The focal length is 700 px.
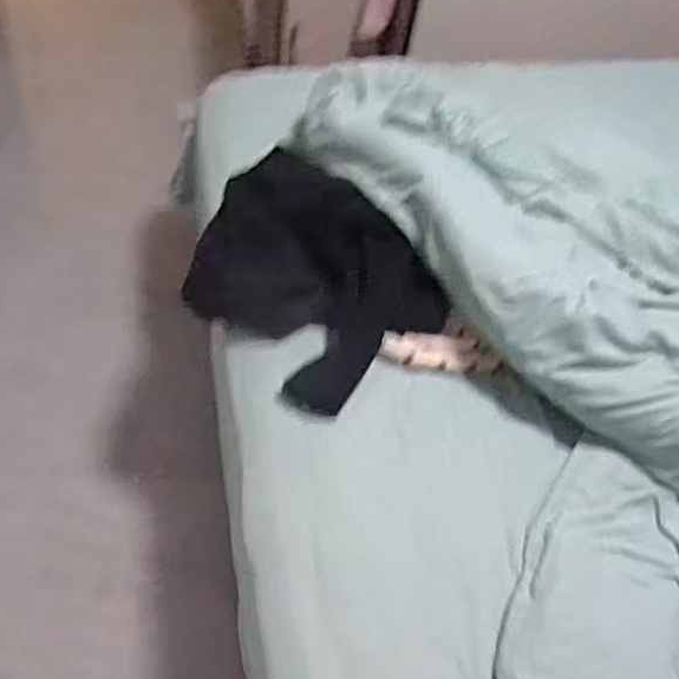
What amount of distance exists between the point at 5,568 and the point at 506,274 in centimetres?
106.5

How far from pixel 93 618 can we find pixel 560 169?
1.113 metres

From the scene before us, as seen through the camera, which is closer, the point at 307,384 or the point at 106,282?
the point at 307,384

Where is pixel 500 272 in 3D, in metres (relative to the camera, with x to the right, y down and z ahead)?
(0.222, -0.090, 1.069)

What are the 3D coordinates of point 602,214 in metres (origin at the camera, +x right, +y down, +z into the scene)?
(0.405, -0.188, 1.222)

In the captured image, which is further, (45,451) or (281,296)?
(45,451)

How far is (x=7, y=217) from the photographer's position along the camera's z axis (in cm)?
193.6

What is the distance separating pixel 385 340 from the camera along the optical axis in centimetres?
112.2

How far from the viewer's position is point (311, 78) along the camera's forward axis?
1.415m

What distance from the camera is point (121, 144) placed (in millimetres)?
2378

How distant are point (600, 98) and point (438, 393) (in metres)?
0.653

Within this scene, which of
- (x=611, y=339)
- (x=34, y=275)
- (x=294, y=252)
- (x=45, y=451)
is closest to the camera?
(x=611, y=339)

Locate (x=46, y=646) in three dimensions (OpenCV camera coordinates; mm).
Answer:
(-532, 556, 1160)

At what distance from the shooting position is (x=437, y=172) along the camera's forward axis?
1.242 metres

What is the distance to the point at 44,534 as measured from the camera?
1338 mm

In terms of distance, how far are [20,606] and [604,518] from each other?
1.022 metres

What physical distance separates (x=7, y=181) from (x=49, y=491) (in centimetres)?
107.6

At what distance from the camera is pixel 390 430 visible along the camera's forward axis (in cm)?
104.6

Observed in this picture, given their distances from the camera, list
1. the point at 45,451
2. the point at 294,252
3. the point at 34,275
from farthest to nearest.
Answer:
the point at 34,275
the point at 45,451
the point at 294,252

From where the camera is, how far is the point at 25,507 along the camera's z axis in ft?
4.546

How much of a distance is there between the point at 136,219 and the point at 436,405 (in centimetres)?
131.2

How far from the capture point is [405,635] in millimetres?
832

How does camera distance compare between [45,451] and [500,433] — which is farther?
[45,451]
